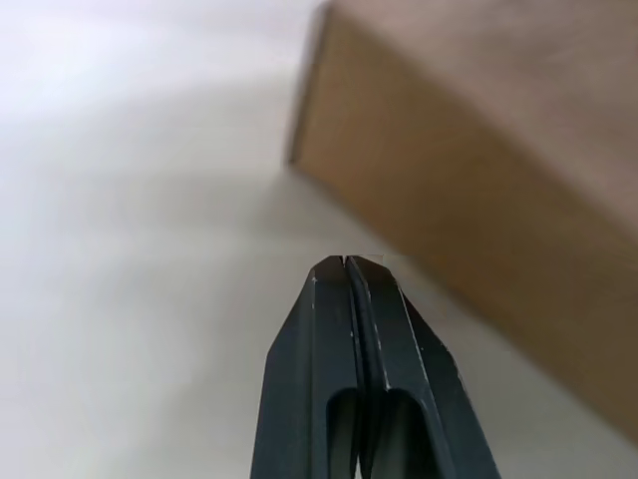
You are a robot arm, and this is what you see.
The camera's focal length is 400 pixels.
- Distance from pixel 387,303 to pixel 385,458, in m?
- approx 0.024m
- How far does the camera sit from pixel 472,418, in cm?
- Its depth is about 5.6cm.
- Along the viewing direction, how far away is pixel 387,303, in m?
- Pixel 387,303 sits about 0.069m away.
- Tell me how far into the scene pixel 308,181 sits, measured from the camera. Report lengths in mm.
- 108mm, roughly.
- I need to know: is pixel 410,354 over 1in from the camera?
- yes
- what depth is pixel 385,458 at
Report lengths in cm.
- 6.1cm from the camera.
